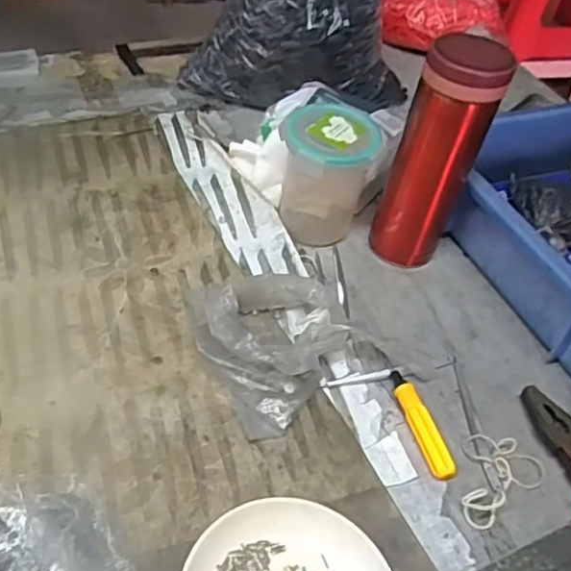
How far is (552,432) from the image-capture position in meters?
0.467

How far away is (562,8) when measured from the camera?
2.337 metres

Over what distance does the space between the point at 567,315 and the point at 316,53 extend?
0.345 m

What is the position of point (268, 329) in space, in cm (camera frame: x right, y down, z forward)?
(-1.4, 3.4, 50.8)

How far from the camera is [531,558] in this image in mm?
385

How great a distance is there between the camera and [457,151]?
508 millimetres

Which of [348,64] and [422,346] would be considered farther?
[348,64]

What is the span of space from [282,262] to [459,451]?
0.206 metres

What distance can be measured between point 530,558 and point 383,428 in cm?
11.8

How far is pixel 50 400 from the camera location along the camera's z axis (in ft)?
1.430

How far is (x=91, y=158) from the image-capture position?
0.614m

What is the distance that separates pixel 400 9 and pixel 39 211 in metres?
0.529

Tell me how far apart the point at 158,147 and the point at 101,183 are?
0.270 ft

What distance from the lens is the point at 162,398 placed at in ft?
1.477

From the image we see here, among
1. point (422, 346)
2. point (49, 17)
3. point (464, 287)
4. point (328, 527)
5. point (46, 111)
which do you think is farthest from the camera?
point (49, 17)

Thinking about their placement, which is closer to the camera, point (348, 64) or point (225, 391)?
point (225, 391)

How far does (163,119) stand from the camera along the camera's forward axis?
681 millimetres

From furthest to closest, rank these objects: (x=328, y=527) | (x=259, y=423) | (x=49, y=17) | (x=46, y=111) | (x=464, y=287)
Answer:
1. (x=49, y=17)
2. (x=46, y=111)
3. (x=464, y=287)
4. (x=259, y=423)
5. (x=328, y=527)

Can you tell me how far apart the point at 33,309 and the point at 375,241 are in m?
0.299

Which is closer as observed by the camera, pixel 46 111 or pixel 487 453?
pixel 487 453

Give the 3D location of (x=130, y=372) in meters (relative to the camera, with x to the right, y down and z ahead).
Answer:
(-0.112, 0.063, 0.459)

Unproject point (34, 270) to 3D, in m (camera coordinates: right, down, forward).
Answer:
(-0.206, -0.012, 0.513)

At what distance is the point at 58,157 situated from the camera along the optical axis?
604 millimetres
